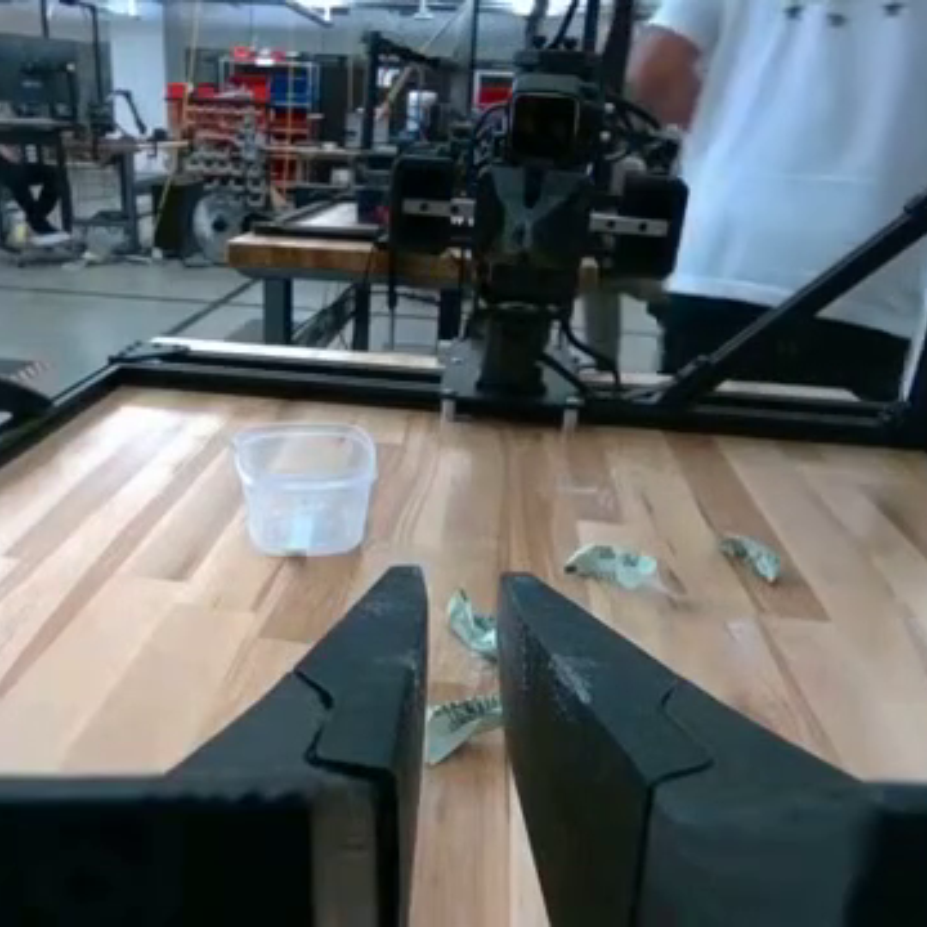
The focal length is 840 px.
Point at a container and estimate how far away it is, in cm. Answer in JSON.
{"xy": [323, 449], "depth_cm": 57.8}
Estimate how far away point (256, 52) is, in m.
4.472
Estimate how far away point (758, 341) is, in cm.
72.6
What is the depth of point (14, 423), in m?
0.652
